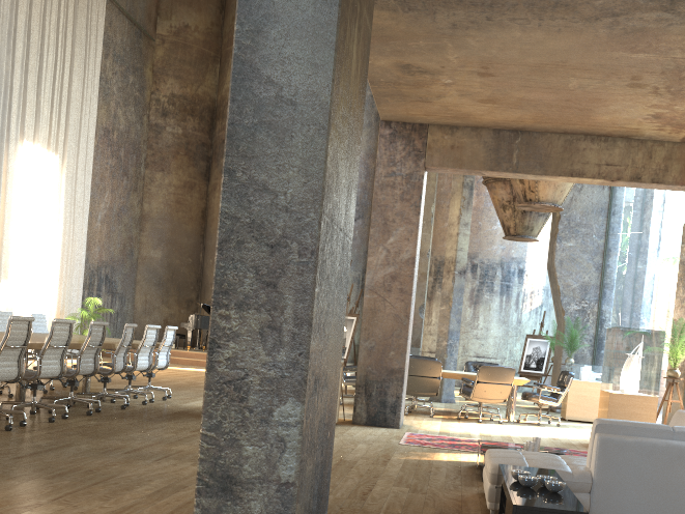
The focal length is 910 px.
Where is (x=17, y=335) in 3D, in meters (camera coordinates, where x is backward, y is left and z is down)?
(-8.26, 2.92, 0.71)

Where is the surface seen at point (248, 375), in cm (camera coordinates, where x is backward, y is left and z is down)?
(-390, 41, 51)

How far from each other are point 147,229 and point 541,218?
11596mm

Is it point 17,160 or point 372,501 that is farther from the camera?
point 17,160

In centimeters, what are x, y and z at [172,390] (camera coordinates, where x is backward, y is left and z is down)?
(-1439, 270, 212)

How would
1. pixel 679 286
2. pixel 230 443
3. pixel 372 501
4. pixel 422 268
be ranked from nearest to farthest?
1. pixel 230 443
2. pixel 372 501
3. pixel 679 286
4. pixel 422 268

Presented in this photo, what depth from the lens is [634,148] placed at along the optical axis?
11.4 metres

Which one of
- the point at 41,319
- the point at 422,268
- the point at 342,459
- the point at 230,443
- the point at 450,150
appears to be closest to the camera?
the point at 230,443

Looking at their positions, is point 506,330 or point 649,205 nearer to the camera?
point 506,330

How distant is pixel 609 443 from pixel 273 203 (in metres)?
3.20

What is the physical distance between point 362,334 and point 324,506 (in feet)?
22.3

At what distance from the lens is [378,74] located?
9793mm

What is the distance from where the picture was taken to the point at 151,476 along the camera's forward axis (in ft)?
20.8

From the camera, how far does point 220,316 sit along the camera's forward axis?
3.94 meters

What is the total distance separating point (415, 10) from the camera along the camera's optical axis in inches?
310

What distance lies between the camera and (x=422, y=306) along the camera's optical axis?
1845 cm

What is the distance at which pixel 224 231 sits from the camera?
3.97 m

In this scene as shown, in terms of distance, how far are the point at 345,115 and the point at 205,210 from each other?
23708 mm

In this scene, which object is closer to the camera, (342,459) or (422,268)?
(342,459)

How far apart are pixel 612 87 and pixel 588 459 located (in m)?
4.61

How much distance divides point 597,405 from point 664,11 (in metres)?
9.38

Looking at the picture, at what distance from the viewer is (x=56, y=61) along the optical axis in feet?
66.6

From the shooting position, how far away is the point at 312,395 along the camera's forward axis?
4.04 meters
